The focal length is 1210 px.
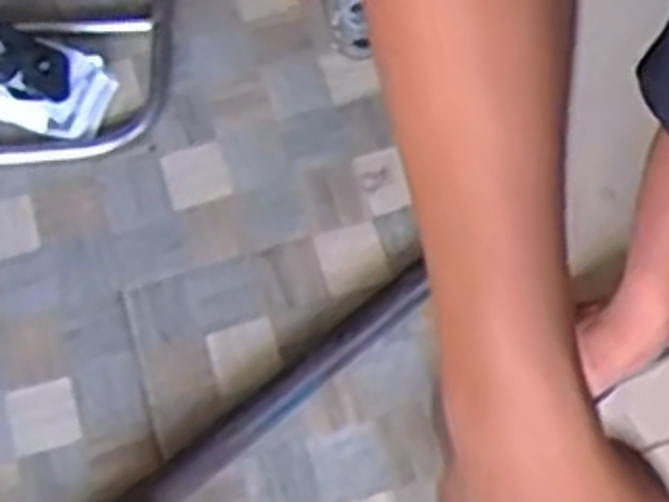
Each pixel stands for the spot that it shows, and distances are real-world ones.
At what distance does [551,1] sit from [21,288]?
0.904 meters

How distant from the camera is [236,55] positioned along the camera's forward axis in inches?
51.26

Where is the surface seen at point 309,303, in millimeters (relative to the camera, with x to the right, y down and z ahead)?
(-25, 52, 1221)

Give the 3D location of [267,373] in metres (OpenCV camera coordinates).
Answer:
(-0.065, 0.118, 1.188)

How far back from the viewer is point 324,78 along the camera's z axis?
1284mm

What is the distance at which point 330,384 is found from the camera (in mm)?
1162

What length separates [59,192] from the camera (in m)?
1.253

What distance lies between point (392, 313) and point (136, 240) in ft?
0.899

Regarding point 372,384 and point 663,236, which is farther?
point 372,384

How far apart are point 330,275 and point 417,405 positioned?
0.512ft

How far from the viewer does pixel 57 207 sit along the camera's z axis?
1.246 m

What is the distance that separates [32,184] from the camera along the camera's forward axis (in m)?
1.258

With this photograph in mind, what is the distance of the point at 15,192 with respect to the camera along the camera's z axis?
125.6 centimetres

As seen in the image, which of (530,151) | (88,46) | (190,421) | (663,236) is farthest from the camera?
(88,46)

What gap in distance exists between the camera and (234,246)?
1241 mm

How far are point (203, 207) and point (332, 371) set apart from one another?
227 millimetres

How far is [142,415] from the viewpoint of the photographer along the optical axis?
118.5cm

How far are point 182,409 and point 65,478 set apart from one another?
12.6 centimetres

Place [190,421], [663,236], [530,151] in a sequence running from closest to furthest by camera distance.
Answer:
[530,151] → [663,236] → [190,421]

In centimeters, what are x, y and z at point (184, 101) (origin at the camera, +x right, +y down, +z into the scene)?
(-16.1, -16.1, 128.8)

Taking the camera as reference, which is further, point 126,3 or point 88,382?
point 126,3

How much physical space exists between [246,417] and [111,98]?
386mm

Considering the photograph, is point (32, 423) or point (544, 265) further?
point (32, 423)
